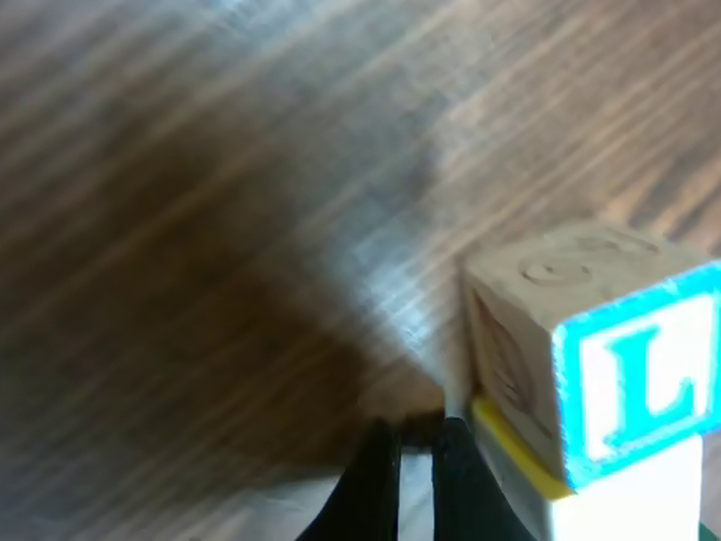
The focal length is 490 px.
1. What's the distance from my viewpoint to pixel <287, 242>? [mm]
78 millimetres
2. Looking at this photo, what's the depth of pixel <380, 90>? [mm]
74 millimetres
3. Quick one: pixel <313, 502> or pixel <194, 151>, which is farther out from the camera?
pixel <313, 502>
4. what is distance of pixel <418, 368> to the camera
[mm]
92 millimetres
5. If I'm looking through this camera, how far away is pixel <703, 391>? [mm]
68 millimetres
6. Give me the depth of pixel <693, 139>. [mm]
90 millimetres
